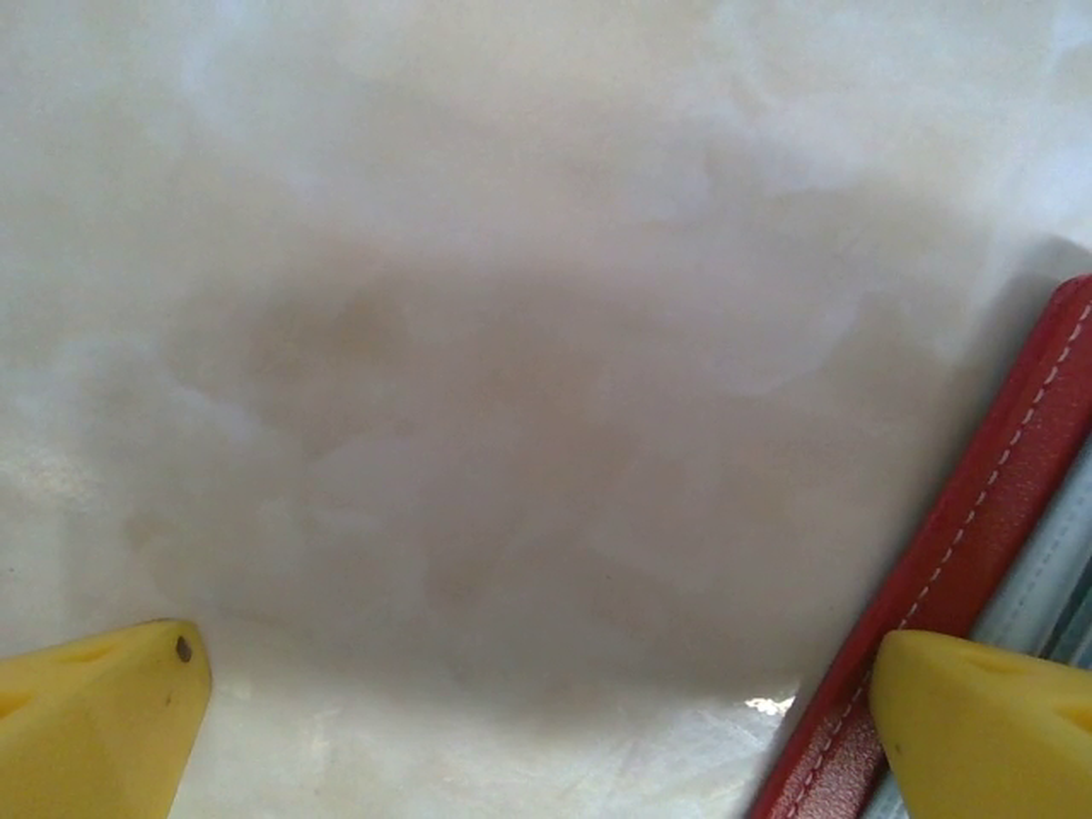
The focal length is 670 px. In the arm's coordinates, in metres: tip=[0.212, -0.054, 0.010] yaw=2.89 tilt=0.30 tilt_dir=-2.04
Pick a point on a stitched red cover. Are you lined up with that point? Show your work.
Stitched red cover: pixel (1036, 425)
Going straight down, the gripper lands at: (539, 651)
Gap right in the image ≈ 0.064 m
Gap up in the image ≈ 0.033 m
Image right, in the arm's axes = (cos(yaw), sin(yaw)) = (cos(2.89), sin(2.89)) = (-0.969, 0.249)
Image up, in the arm's axes = (-sin(yaw), cos(yaw)) = (-0.249, -0.969)
Move = gap right * image right + gap up * image up = 0.064 * (-0.969, 0.249) + 0.033 * (-0.249, -0.969) = (-0.070, -0.016) m
Target = tip + move = (0.212, -0.054) + (-0.070, -0.016) = (0.142, -0.070) m
Distance to move = sqrt((-0.070)^2 + (-0.016)^2) = 0.072 m
Lined up (within 0.02 m)? 0.072 >= 0.02, so no
